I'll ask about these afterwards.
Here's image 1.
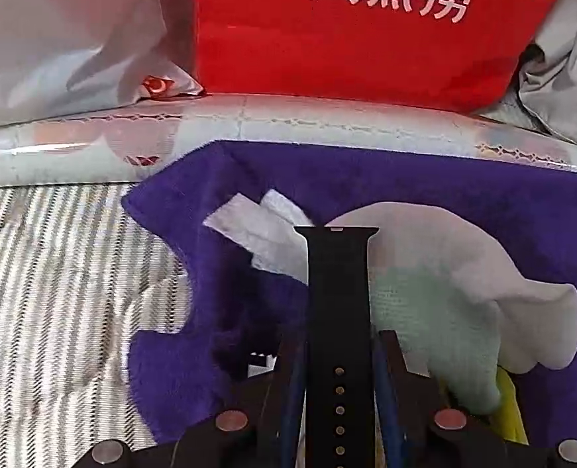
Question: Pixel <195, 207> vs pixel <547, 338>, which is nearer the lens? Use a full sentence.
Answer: Pixel <195, 207> and pixel <547, 338> differ in depth, and the closer of them is pixel <547, 338>.

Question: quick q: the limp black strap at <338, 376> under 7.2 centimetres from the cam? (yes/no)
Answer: no

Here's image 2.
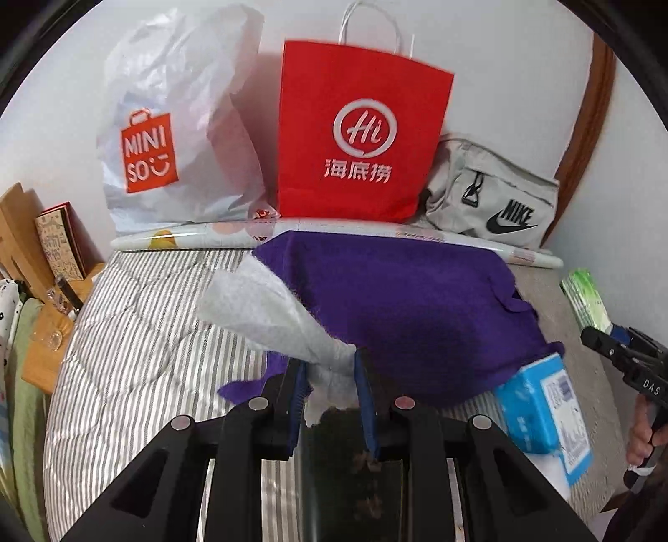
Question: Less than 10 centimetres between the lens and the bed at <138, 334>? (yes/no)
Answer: no

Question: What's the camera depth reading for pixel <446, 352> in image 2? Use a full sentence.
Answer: The depth of pixel <446, 352> in image 2 is 26 centimetres.

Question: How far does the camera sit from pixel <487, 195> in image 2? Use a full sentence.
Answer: The distance between the lens and pixel <487, 195> in image 2 is 35 centimetres.

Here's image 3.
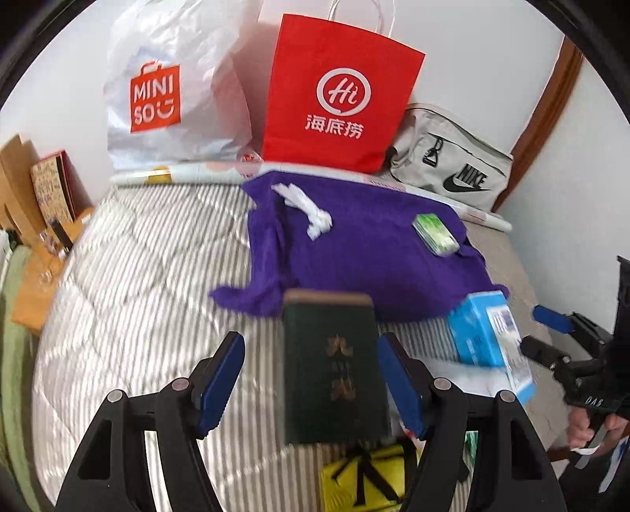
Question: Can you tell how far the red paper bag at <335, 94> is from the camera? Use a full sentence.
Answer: The z-distance from the camera to the red paper bag at <335, 94> is 30 centimetres.

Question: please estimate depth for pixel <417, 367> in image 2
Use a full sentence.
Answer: The depth of pixel <417, 367> in image 2 is 24 centimetres.

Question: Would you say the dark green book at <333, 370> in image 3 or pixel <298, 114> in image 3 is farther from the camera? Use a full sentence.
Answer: Out of the dark green book at <333, 370> in image 3 and pixel <298, 114> in image 3, the one further from the camera is pixel <298, 114> in image 3.

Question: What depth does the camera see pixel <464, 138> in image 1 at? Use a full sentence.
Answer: The z-distance from the camera to pixel <464, 138> in image 1 is 21 centimetres.

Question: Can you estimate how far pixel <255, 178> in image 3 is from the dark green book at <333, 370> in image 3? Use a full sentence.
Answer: The Euclidean distance from the dark green book at <333, 370> in image 3 to pixel <255, 178> in image 3 measures 27 centimetres.

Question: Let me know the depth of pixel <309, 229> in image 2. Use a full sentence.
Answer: The camera sees pixel <309, 229> in image 2 at a depth of 32 centimetres.

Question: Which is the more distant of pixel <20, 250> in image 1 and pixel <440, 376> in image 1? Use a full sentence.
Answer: Seen from the camera, of pixel <20, 250> in image 1 and pixel <440, 376> in image 1 the further one is pixel <20, 250> in image 1.

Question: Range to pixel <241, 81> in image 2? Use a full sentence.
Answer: The distance between the lens and pixel <241, 81> in image 2 is 22 centimetres.

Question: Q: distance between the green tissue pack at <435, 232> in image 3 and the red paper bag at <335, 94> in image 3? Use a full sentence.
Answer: Going straight from the green tissue pack at <435, 232> in image 3 to the red paper bag at <335, 94> in image 3 covers 27 centimetres.

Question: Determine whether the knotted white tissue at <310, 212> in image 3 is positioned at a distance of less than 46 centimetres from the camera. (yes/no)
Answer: yes

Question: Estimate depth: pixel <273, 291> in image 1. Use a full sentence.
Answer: The depth of pixel <273, 291> in image 1 is 17 centimetres.

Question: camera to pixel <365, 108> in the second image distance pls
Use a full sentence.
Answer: In camera coordinates, pixel <365, 108> in the second image has a depth of 27 centimetres.

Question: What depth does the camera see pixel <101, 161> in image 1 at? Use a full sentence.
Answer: Measured from the camera, pixel <101, 161> in image 1 is 19 centimetres away.

